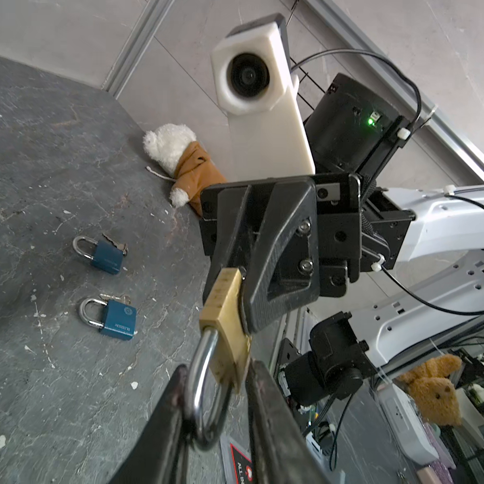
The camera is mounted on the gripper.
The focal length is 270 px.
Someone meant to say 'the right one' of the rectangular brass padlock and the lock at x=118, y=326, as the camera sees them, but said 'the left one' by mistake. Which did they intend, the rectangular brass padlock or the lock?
The rectangular brass padlock
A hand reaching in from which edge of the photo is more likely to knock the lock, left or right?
Left
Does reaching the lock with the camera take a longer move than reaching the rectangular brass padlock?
Yes
